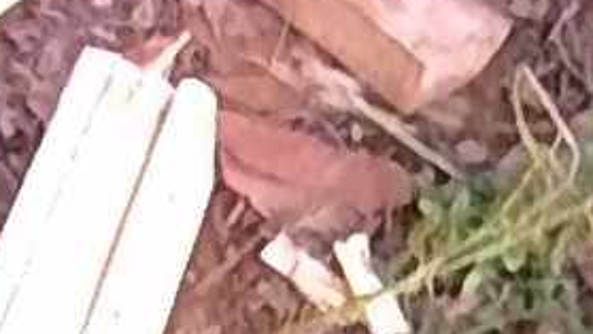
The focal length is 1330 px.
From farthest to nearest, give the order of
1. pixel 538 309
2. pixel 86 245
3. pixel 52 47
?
pixel 52 47
pixel 538 309
pixel 86 245

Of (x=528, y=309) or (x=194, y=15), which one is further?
(x=194, y=15)

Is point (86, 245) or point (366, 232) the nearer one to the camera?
point (86, 245)

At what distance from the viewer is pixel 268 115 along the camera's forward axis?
740 millimetres

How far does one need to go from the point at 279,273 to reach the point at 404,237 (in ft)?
0.221

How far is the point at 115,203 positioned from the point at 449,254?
16.6 centimetres

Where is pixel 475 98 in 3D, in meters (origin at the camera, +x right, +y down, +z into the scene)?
(0.103, -0.039, 0.768)

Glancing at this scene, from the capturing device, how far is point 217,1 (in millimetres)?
789

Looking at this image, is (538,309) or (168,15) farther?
(168,15)

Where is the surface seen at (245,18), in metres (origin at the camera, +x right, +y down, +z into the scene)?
(-0.030, -0.087, 0.780)

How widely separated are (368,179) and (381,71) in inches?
2.52

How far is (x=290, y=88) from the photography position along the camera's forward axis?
0.756 m

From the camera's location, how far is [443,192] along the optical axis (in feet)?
2.291

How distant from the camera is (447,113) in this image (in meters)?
0.755

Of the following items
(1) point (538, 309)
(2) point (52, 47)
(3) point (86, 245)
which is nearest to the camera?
(3) point (86, 245)

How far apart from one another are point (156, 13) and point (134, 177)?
0.177 meters

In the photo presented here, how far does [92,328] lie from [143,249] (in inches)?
1.88

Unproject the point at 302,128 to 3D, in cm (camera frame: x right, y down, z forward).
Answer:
(0.4, -2.1, 73.4)

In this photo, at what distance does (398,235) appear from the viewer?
27.25 inches

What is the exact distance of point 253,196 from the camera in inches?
28.10

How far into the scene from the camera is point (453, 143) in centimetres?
74.2

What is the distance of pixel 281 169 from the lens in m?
0.721

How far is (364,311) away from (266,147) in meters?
0.113
